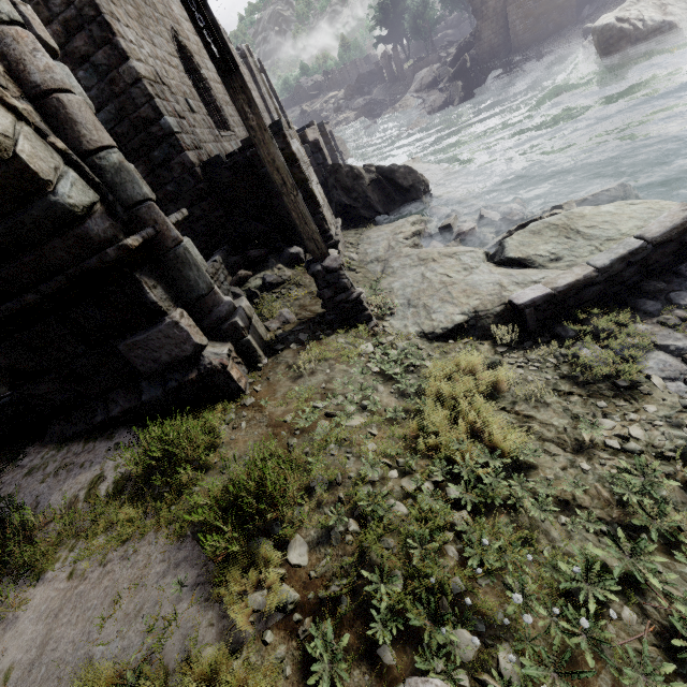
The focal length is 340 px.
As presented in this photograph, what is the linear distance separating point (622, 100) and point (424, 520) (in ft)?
78.5

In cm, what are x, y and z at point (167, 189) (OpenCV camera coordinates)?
(-425, -373, 831)

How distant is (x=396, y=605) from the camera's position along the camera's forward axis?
8.10ft

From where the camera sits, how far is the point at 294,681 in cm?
234

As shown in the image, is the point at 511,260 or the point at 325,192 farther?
the point at 325,192

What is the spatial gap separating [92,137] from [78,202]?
3.26 feet

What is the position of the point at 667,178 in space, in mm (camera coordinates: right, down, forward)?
(9069, -4617, 9625)

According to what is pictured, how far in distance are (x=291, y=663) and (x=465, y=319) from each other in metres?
4.82

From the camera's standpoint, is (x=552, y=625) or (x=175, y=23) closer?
(x=552, y=625)

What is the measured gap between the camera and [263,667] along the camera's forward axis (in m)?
2.39

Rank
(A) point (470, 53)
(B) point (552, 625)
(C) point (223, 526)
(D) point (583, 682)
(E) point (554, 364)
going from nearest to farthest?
1. (D) point (583, 682)
2. (B) point (552, 625)
3. (C) point (223, 526)
4. (E) point (554, 364)
5. (A) point (470, 53)

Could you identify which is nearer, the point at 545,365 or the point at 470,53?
the point at 545,365

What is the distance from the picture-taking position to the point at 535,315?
17.0 ft

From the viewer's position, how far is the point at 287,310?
6547 millimetres

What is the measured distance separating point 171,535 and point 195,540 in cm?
30

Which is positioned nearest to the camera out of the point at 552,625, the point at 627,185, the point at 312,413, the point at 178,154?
the point at 552,625

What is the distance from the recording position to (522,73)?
2886 centimetres

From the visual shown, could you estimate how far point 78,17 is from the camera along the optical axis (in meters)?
6.61

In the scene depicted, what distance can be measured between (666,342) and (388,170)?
1058 centimetres

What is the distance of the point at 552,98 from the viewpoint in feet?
61.2

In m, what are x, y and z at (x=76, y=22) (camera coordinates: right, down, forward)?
(-5.16, -6.22, 6.64)

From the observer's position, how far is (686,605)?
2.17 meters

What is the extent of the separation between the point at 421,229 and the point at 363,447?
324 inches
